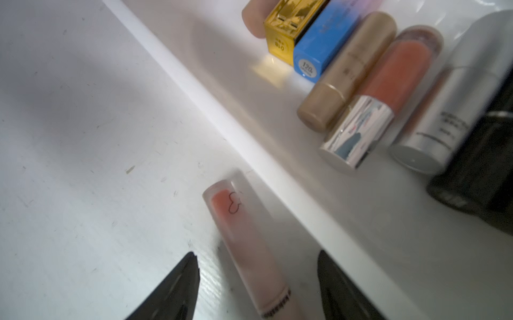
Counting objects from the left edge of the photo, would the lipstick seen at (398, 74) be counted before the gold tube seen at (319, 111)?
A: yes
B: no
B
Which side edge of the image does the gold tube fail to be nearer to than the lipstick, right or left?
A: left
B: right
B
